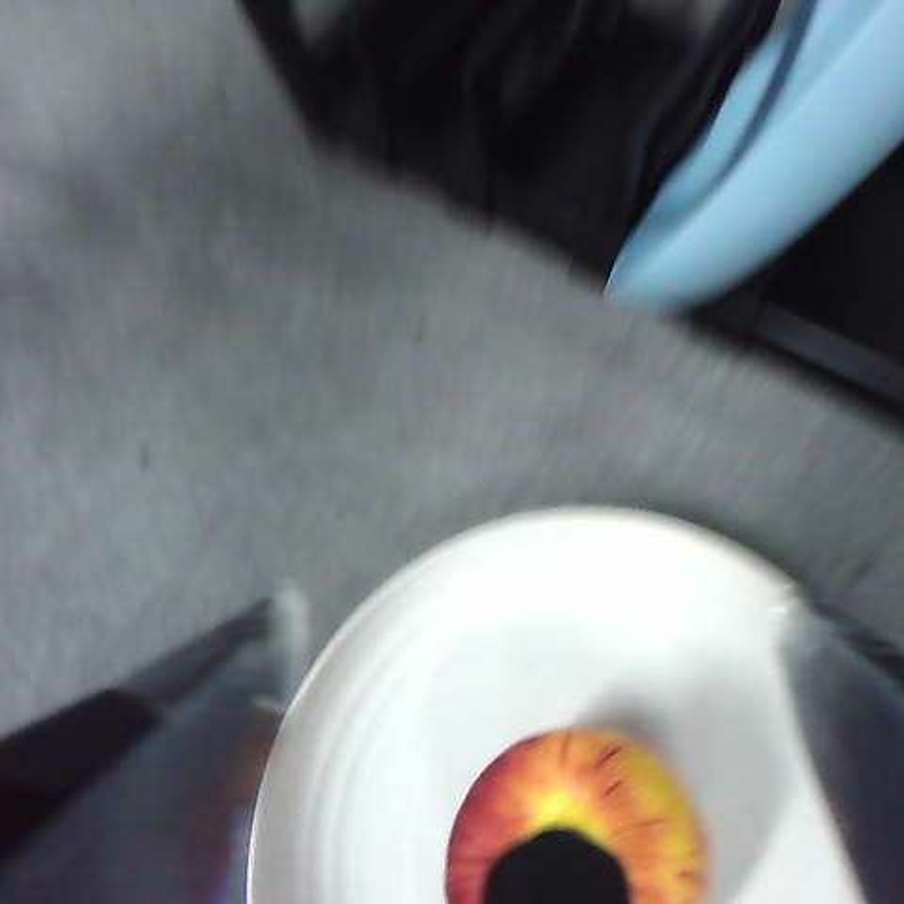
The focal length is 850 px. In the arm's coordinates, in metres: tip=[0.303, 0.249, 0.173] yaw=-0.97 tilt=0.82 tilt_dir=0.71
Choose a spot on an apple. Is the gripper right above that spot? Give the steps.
Apple: at (575, 820)
Spot straight below the gripper: (592, 736)
Error right in the picture ≈ -0.001 m
Error up in the picture ≈ -0.027 m
Picture right, in the arm's axes = (cos(yaw), sin(yaw)) = (cos(-0.97), sin(-0.97)) = (0.565, -0.825)
Picture up, in the arm's axes = (-sin(yaw), cos(yaw)) = (0.825, 0.565)
Move = error right × picture right + error up × picture up = -0.001 × (0.565, -0.825) + (-0.027) × (0.825, 0.565) = (-0.023, -0.014) m
Goal = tip + move = (0.303, 0.249) + (-0.023, -0.014) = (0.280, 0.235) m
Distance to move = √((-0.023)² + (-0.014)²) = 0.027 m
Lined up (within 0.02 m)? 0.027 ≥ 0.02, so no
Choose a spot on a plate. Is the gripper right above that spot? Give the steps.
Plate: at (417, 716)
Spot straight below the gripper: (592, 736)
Error right in the picture ≈ -0.059 m
Error up in the picture ≈ 0.006 m
Picture right, in the arm's axes = (cos(yaw), sin(yaw)) = (cos(-0.97), sin(-0.97)) = (0.565, -0.825)
Picture up, in the arm's axes = (-sin(yaw), cos(yaw)) = (0.825, 0.565)
Move = error right × picture right + error up × picture up = -0.059 × (0.565, -0.825) + 0.006 × (0.825, 0.565) = (-0.028, 0.052) m
Goal = tip + move = (0.303, 0.249) + (-0.028, 0.052) = (0.275, 0.301) m
Distance to move = √((-0.028)² + 0.052²) = 0.059 m
Lined up (within 0.02 m)? 0.059 ≥ 0.02, so no
